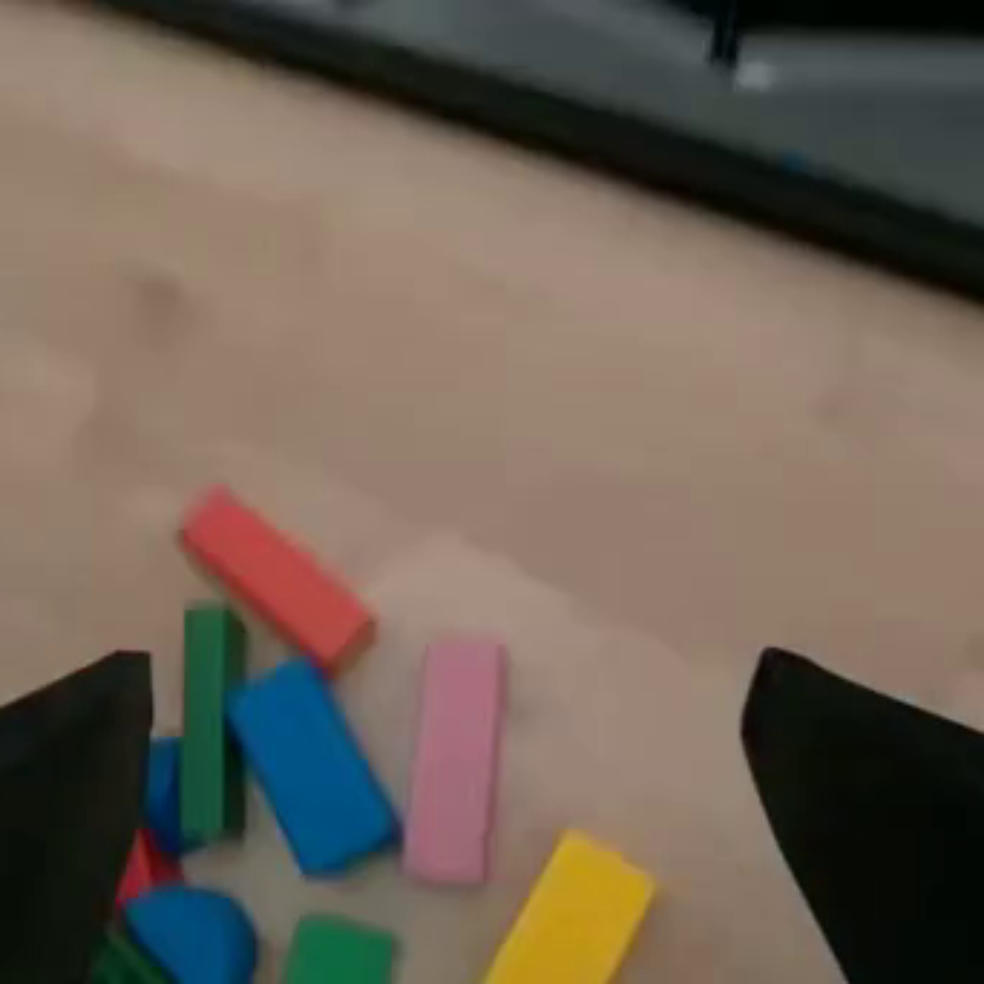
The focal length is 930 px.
Can you tell me whether the small red plastic block at (263, 565) or the green block at (340, 962) is closer to the camera?
Answer: green block
Determine the physical width of the small red plastic block at (263, 565). In centimeters, please.
Answer: 2.5
Check the length of the pink block at (461, 686). In centimeters, please.
Answer: 7.5
Hey, how wide's the pink block at (461, 686) (centimeters)?
Answer: 2.5
